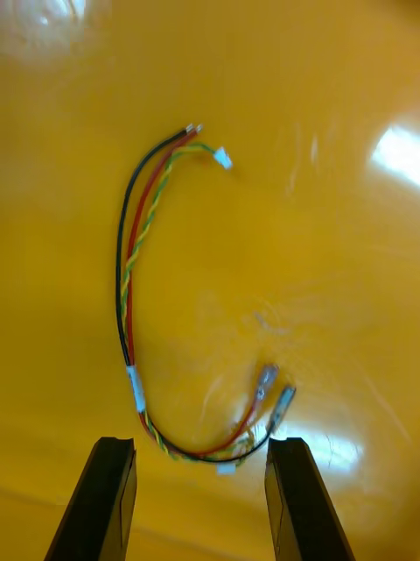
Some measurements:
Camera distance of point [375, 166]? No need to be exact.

124 millimeters

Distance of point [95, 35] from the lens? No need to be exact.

112 millimeters

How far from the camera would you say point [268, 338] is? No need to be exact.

147 millimeters

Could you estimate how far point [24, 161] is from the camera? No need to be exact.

125 millimeters

